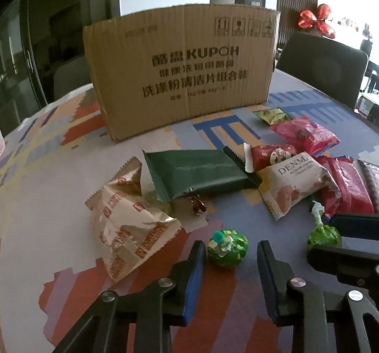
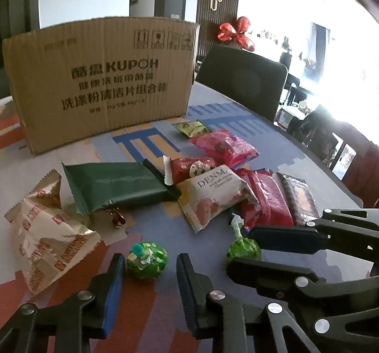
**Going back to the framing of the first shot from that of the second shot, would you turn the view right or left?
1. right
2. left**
2

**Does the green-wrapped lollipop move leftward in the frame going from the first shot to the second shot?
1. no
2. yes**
2

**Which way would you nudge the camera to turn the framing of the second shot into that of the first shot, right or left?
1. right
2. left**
2

